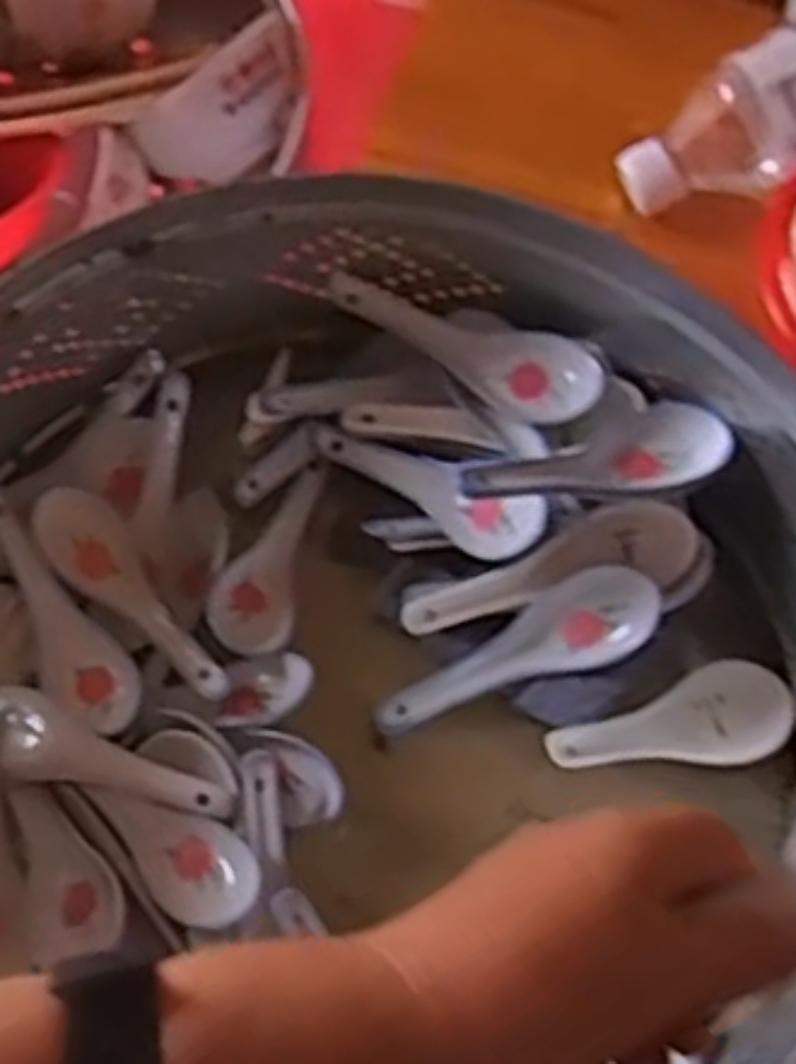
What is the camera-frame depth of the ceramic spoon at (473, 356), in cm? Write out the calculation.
Edge pixels: (330, 297), (608, 379)
True size parallel to the image plane: about 12.8 cm
Size in the image = sqrt((608 - 330)^2 + (379 - 297)^2) = 290 px
Focal length: about 1360 px
Distance from the camera = focal length * true size / size in the image = 1360 * 12.8 / 290 = 60.0 cm
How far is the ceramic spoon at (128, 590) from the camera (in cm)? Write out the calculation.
Edge pixels: (59, 486), (212, 700)
True size parallel to the image plane: about 11.5 cm
Size in the image = sqrt((212 - 59)^2 + (700 - 486)^2) = 263 px
Distance from the camera = focal length * true size / size in the image = 1360 * 11.5 / 263 = 59.5 cm
